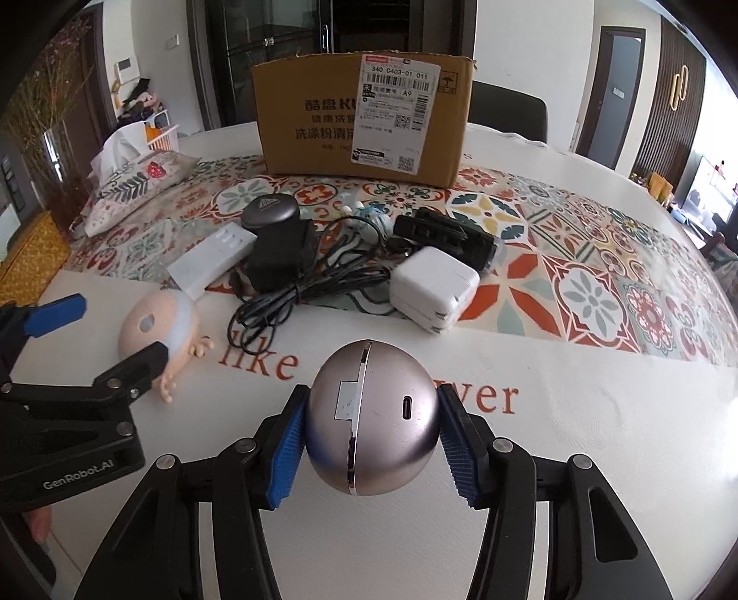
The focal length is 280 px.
**What's the distance to the point at 297,503 from the camera position?
(A) 13.6 inches
(B) 4.5 inches
(C) 7.9 inches
(D) 2.6 inches**
B

**Along the optical axis, what's the offset from the point at 301,444 to the point at 369,254?
(A) 5.9 inches
(B) 4.2 inches
(C) 8.4 inches
(D) 11.9 inches**
B

**Looking at this photo, is the point at 259,168 farther from the camera than the point at 371,255?
(A) No
(B) Yes**
B

**The point at 262,242: less than 18 inches from camera?
(A) Yes
(B) No**
A

**What's the distance to the point at 189,489 from the camera position?
(A) 3.2 inches
(B) 2.3 inches
(C) 1.6 inches**
B

**In three-dimensional space, how far apart are the point at 259,168 and the point at 189,489?
(A) 15.9 inches
(B) 2.9 inches
(C) 9.0 inches
(D) 5.1 inches**
A

**What distance is there between the point at 371,255 and the point at 301,444?
(A) 5.6 inches
(B) 2.7 inches**
A

